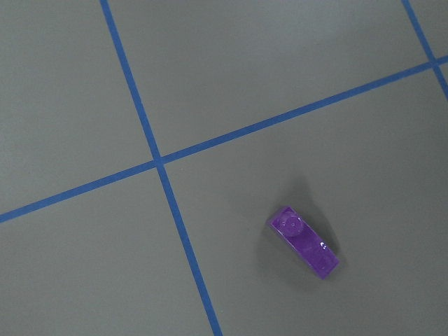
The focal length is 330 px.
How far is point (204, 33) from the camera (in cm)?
44.7
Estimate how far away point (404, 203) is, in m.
0.42
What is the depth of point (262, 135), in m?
0.43
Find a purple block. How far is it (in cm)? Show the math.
Location: (292, 229)
Endpoints: (276, 212), (332, 269)
Size in pixels = √((332 - 276)² + (269 - 212)²) = 80 px
Physical size ≈ 9.6 cm
Distance from the camera = focal length × physical size / size in pixels = 330 × 9.6 / 80 = 39.6 cm
